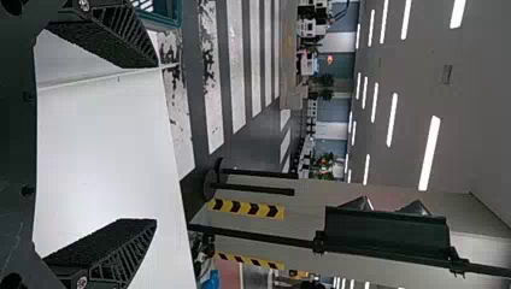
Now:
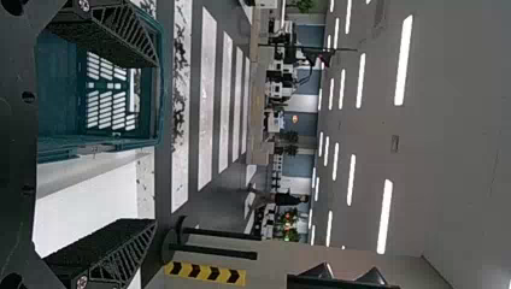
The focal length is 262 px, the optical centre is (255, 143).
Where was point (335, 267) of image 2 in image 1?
[374, 202]
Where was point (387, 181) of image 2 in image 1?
[434, 117]
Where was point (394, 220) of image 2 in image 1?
[440, 158]
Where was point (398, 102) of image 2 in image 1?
[454, 25]
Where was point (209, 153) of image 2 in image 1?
[241, 96]
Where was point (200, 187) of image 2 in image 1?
[235, 130]
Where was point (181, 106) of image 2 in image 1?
[209, 46]
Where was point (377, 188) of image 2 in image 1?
[422, 126]
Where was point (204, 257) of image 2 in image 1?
[243, 194]
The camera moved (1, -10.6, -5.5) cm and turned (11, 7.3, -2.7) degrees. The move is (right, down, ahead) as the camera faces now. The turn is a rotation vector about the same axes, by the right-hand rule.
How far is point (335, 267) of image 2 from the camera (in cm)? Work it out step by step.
Match in image 1: (374, 202)
Lens distortion: small
Without the rotation = (374, 202) rotated by (-11, -7.3, 2.7) degrees = (338, 259)
Parallax in y = 259 - 267 = -8 px, too small to triangulate
Depth: about 264.2 cm
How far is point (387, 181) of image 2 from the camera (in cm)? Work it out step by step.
Match in image 1: (434, 117)
Lens distortion: small
Without the rotation = (434, 117) rotated by (-11, -7.3, 2.7) degrees = (389, 175)
Parallax in y = 175 - 181 = -6 px, too small to triangulate
Depth: about 408.6 cm
